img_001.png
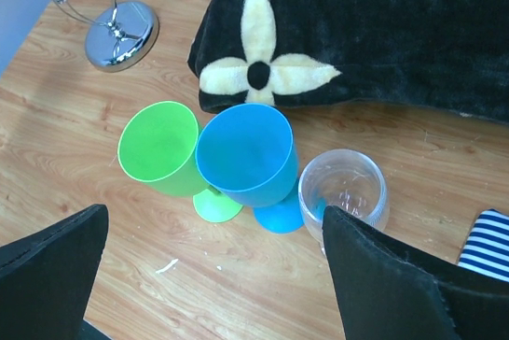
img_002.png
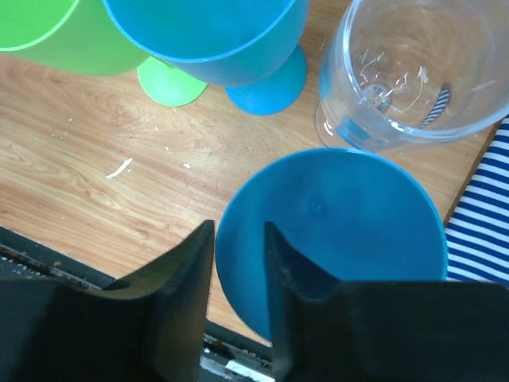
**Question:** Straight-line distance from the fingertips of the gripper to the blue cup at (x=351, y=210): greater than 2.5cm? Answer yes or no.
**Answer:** yes

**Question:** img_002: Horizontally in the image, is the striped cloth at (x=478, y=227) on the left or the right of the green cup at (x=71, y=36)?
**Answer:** right

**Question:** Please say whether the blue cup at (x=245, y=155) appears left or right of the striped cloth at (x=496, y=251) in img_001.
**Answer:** left

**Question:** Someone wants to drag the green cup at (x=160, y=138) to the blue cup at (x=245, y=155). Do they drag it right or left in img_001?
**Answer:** right

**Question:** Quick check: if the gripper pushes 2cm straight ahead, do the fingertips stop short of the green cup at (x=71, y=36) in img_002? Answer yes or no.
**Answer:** yes

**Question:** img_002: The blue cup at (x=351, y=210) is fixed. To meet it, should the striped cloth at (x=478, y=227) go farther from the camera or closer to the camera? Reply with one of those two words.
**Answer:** closer

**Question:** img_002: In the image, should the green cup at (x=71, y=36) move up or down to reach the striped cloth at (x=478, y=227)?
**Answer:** down

